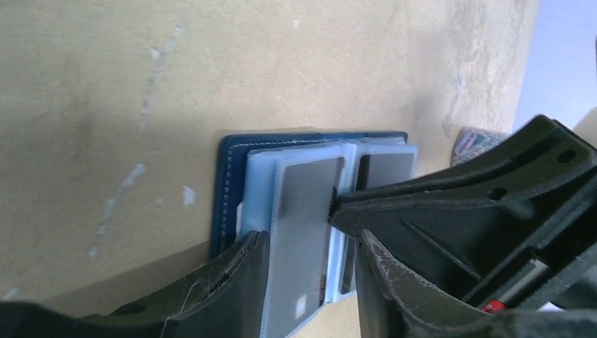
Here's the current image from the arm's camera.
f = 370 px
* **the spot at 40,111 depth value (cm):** 9.5
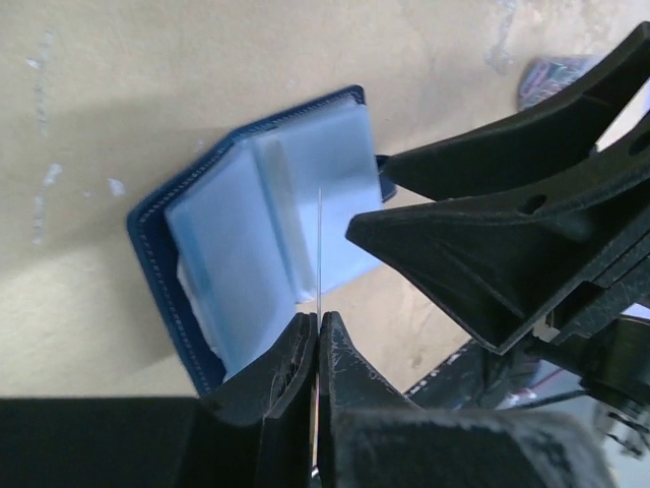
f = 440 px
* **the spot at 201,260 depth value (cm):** 15.7
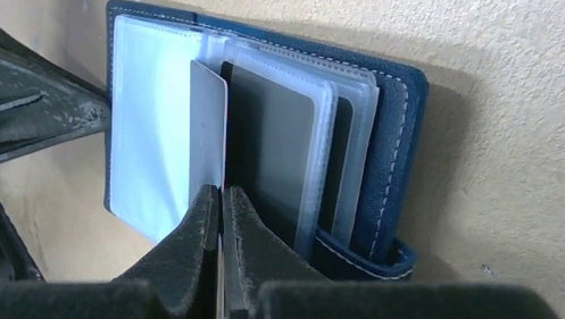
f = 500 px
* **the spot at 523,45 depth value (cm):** 10.7
